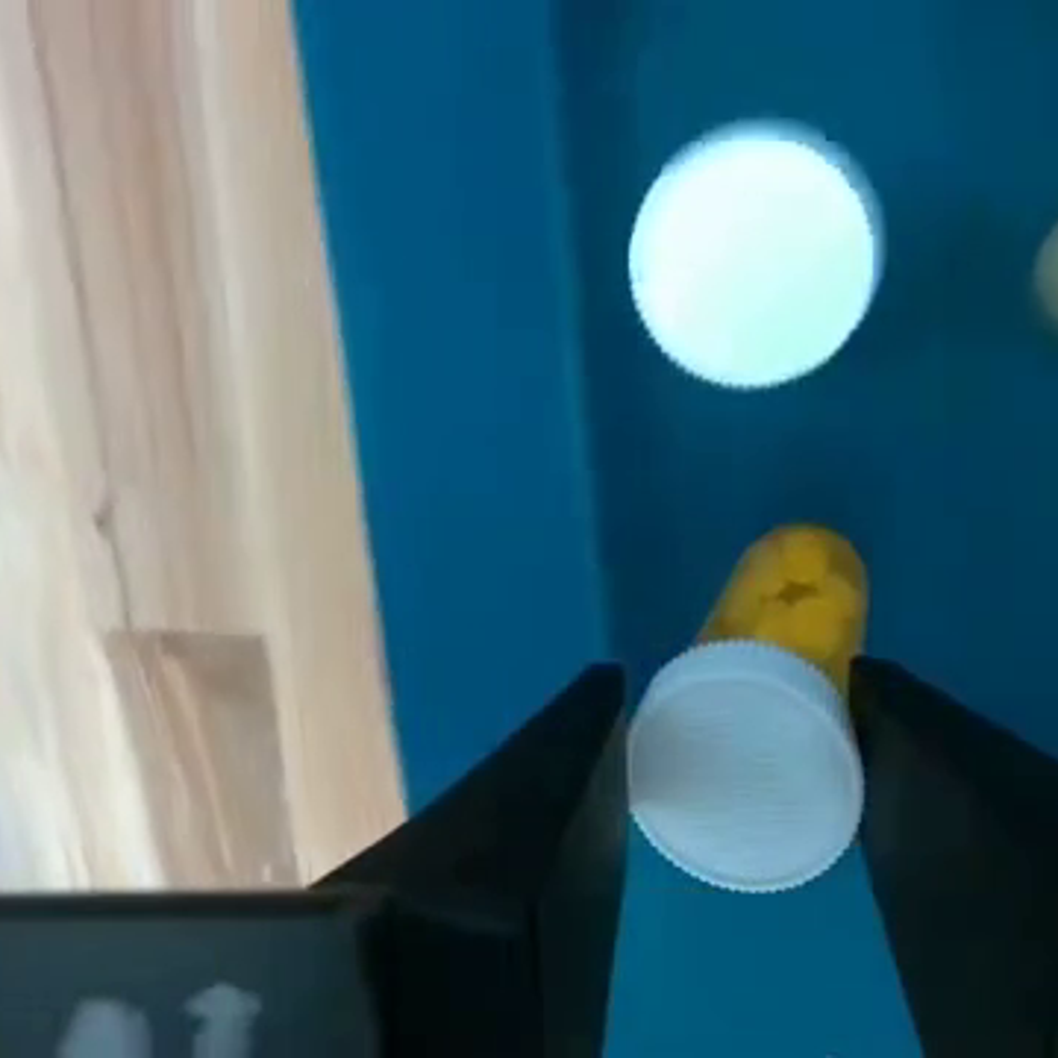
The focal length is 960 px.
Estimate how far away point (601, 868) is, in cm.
8.0
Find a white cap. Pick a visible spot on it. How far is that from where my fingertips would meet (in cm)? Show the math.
Where the fingertips would meet: pixel (735, 704), depth: about 11.0 cm
White cap: pixel (739, 747), depth: about 9.7 cm
Forward = object depth - fingertip depth = 9.7 - 11.0 = -1.3 cm
Right of the fingertips: about -0.1 cm
Down from the fingertips: about 0.2 cm
Total distance = sqrt(forward^2 + right^2 + down^2) = sqrt((-1.3)^2 + (-0.1)^2 + 0.2^2) = 1.3 cm
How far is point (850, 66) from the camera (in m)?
0.15
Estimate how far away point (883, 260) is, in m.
0.16
